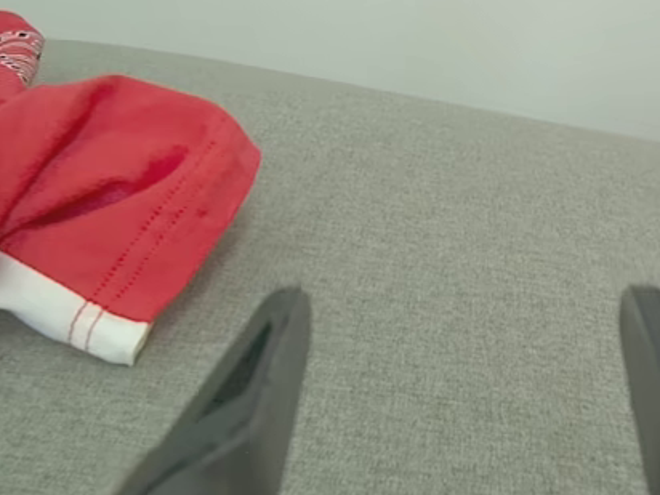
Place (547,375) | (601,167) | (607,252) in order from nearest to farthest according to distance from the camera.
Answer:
1. (547,375)
2. (607,252)
3. (601,167)

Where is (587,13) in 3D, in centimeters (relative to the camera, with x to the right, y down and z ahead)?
(18.0, -16.6, 53.0)

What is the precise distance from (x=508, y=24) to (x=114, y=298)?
412 millimetres

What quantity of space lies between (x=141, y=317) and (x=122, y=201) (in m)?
0.035

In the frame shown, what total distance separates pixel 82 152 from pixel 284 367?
16.1cm

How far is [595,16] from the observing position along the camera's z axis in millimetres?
530

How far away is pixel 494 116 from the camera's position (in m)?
0.384

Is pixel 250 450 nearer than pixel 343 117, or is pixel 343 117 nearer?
pixel 250 450

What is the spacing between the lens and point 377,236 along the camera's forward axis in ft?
0.907

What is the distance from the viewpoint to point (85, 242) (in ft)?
0.728

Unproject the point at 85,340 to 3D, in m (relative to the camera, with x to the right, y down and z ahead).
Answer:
(-0.062, 0.024, 0.214)

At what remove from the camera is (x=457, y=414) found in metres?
0.211

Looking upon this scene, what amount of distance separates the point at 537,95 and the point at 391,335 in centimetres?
38.2

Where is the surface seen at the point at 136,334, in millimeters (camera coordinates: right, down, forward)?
(-50, 23, 214)

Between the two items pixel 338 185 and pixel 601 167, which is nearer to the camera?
pixel 338 185

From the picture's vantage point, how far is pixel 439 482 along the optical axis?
0.633 feet

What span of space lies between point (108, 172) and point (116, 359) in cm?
5.4

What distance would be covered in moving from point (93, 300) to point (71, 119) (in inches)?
2.27

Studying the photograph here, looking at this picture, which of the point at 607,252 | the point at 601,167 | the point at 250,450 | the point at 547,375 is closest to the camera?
the point at 250,450

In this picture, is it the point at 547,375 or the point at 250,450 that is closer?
the point at 250,450

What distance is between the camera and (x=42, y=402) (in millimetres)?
210

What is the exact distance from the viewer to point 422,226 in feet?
0.933

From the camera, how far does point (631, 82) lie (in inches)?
21.54
